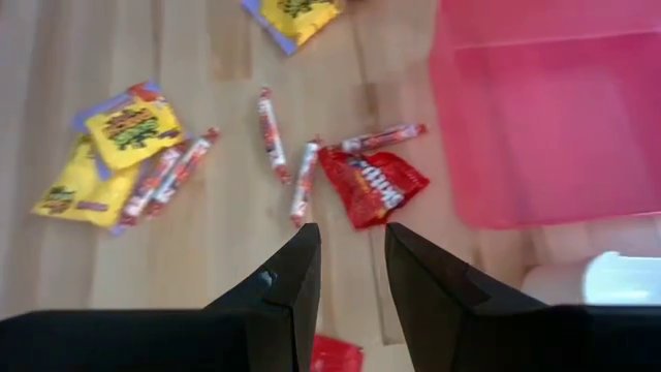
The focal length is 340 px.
[request] Are the gripper fingertips closer than 0.1 metres to the red packet at pixel (x=374, y=185)?
[reply] no
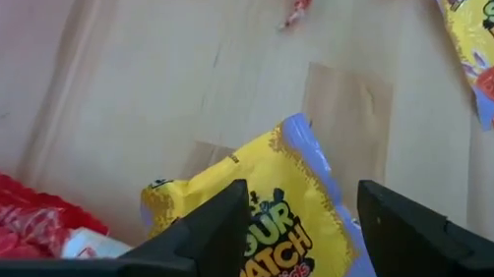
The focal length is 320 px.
[request] Are the gripper fingertips closer than 0.21 metres to the red square packet at pixel (x=7, y=223)?
[reply] yes
